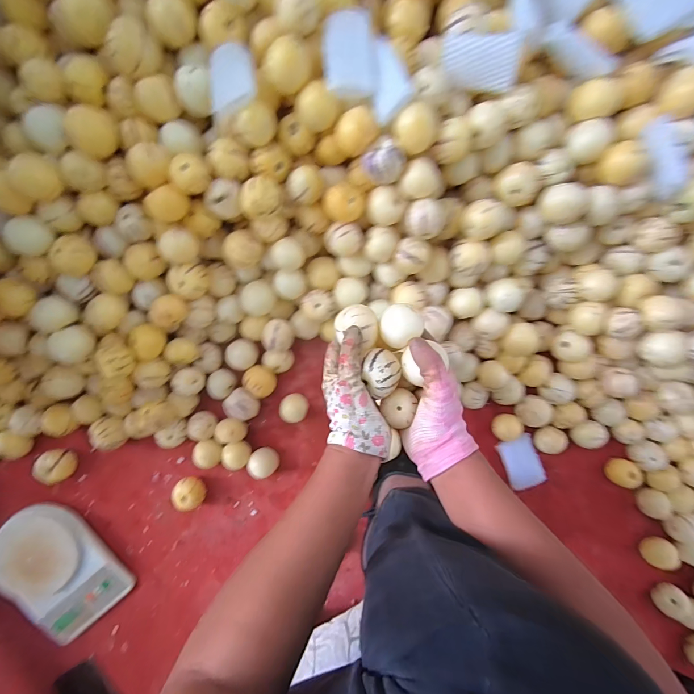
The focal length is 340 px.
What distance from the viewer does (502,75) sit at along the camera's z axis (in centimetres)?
40.3

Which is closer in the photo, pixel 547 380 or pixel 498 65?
pixel 498 65

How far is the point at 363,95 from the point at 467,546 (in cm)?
49.4

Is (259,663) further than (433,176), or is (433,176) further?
(433,176)

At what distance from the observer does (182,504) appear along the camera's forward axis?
0.56m

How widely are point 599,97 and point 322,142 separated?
0.35 metres

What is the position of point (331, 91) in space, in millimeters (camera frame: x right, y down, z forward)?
(-19, -303, 406)

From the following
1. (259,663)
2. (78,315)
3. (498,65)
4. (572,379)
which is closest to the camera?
(259,663)

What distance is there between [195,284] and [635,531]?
0.86 metres

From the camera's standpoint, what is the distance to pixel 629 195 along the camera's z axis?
0.46 m

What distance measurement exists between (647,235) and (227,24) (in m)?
0.60

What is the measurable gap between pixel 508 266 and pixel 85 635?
95.1cm

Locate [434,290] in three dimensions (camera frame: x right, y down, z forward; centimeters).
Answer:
(13.7, -8.8, 53.3)

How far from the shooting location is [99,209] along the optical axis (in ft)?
1.51

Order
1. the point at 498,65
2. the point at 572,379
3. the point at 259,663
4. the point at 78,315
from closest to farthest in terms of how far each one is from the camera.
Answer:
the point at 259,663 < the point at 498,65 < the point at 78,315 < the point at 572,379

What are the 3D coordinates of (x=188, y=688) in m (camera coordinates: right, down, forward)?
(-0.105, 0.227, 0.227)

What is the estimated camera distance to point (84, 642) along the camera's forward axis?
602 millimetres

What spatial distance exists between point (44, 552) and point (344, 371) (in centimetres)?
62.1

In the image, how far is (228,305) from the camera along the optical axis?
53.8 cm

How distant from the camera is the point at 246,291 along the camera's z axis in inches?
20.73

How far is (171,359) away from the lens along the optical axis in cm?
53.4

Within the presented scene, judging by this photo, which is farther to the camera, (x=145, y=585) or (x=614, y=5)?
(x=145, y=585)

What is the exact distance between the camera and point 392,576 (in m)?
0.27
